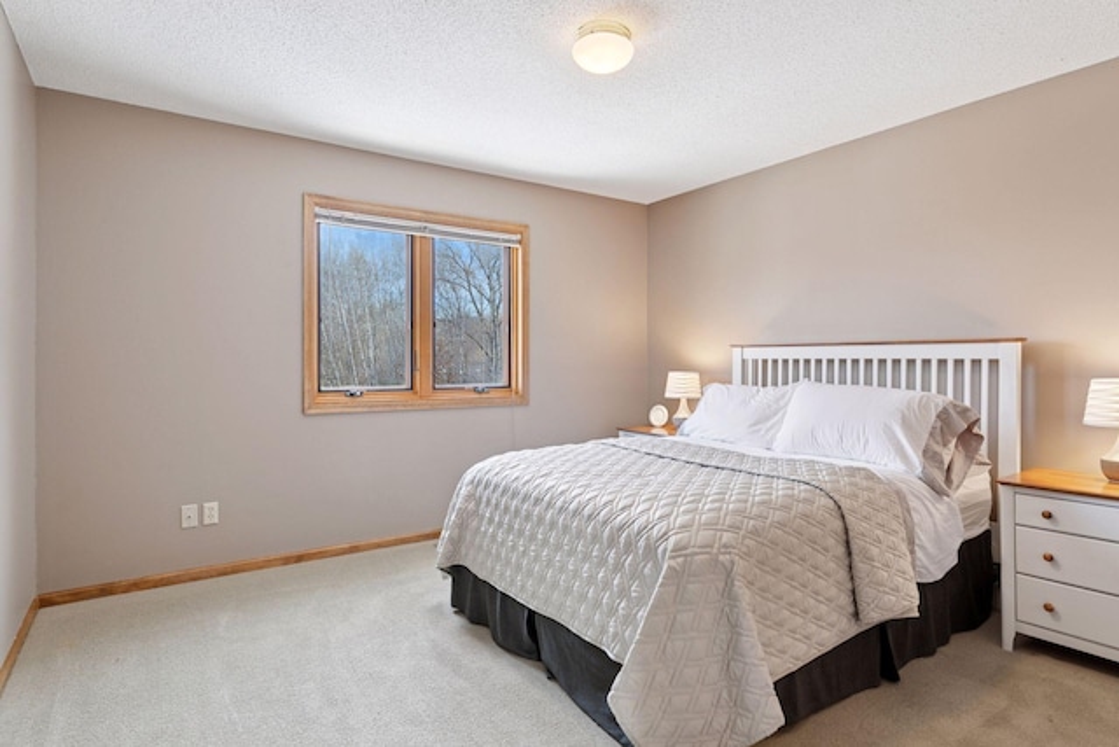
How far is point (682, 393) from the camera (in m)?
4.344
